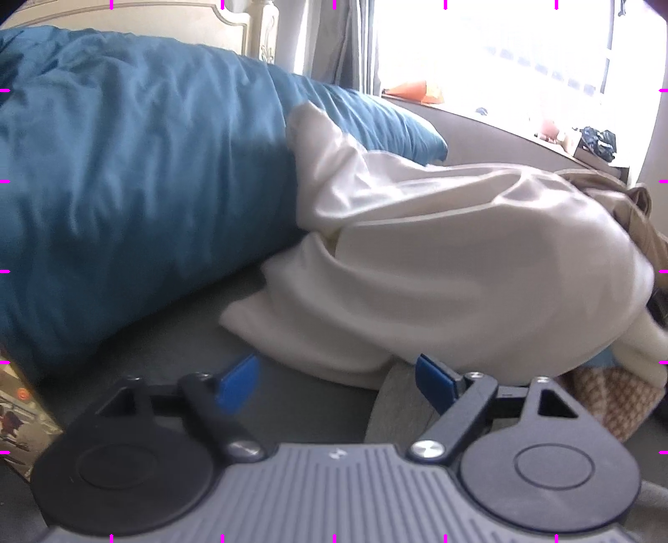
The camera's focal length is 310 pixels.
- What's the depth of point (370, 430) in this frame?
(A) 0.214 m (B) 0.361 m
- (A) 0.214 m
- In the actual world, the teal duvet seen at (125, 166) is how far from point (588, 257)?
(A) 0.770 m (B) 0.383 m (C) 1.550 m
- (B) 0.383 m
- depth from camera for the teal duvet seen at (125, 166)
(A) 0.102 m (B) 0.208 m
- (B) 0.208 m
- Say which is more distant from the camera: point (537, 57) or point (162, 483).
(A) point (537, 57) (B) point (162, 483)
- (A) point (537, 57)
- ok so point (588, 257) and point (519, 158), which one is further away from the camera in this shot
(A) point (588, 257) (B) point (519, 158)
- (B) point (519, 158)
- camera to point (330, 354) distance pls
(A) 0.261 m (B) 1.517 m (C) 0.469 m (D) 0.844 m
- (A) 0.261 m
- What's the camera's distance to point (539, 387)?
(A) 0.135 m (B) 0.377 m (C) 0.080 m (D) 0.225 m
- (C) 0.080 m
